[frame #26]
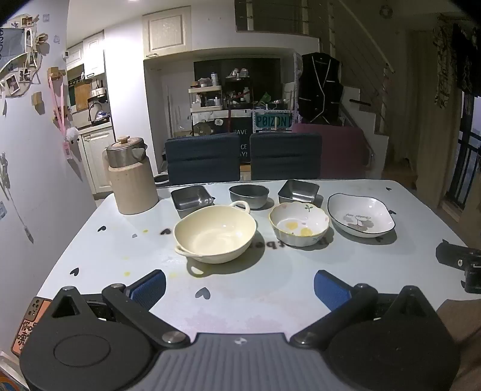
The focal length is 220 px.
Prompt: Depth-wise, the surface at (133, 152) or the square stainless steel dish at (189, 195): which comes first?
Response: Closer: the surface at (133, 152)

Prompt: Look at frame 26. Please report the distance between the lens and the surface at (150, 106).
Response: Somewhere near 1928 mm.

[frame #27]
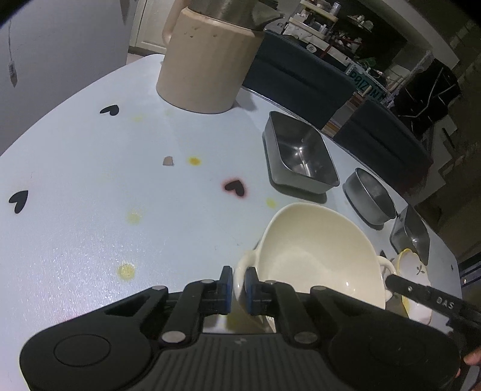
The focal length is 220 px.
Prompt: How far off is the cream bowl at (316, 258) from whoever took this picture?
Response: It's about 215 mm away.

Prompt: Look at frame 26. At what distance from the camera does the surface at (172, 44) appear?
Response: About 1530 mm.

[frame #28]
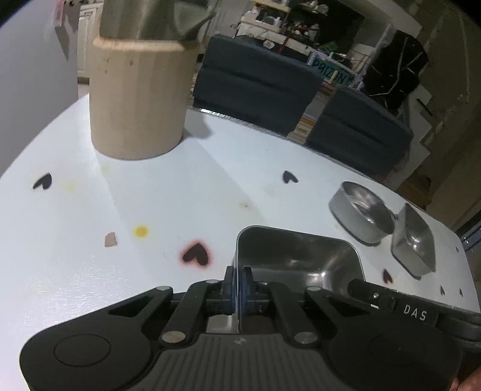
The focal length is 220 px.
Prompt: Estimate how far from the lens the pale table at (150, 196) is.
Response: About 246 mm.

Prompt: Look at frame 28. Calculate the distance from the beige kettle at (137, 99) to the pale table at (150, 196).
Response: I get 114 mm.

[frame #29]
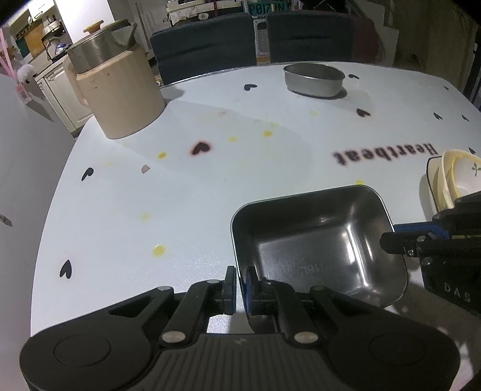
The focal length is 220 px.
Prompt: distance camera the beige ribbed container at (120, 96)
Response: It's roughly 306 mm from the lens.

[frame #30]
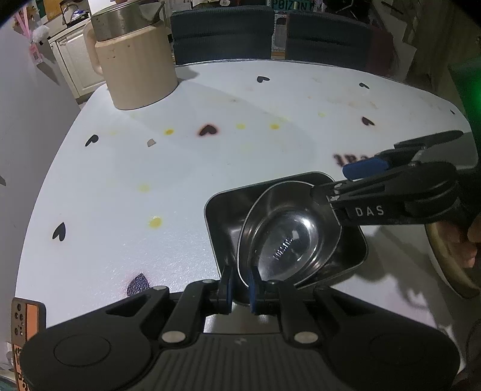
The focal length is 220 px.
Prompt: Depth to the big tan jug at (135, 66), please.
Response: Around 290 mm.

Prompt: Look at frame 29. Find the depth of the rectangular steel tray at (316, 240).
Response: It's 209 mm away.

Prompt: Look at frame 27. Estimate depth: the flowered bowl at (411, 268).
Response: Close to 329 mm.

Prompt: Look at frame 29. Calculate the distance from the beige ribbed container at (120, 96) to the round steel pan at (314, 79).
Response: Somewhere around 337 mm.

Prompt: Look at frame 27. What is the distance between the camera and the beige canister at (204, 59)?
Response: The depth is 256 mm.

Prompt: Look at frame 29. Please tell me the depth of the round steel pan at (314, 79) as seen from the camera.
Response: I'd estimate 319 mm.

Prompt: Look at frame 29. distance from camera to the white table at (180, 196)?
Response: The camera is 277 mm from the white table at (180, 196).

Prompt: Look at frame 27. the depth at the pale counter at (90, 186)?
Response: Close to 206 mm.

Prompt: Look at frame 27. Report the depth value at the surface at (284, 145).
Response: Approximately 375 mm.

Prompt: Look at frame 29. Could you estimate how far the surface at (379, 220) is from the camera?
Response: 175 mm or so.

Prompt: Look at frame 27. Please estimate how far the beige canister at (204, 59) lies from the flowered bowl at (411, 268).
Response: It's about 498 mm.

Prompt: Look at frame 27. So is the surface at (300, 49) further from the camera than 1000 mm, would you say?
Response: Nope

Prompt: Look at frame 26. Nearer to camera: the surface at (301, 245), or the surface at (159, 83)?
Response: Closer: the surface at (301, 245)

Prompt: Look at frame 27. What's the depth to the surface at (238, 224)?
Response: Maybe 259 mm.

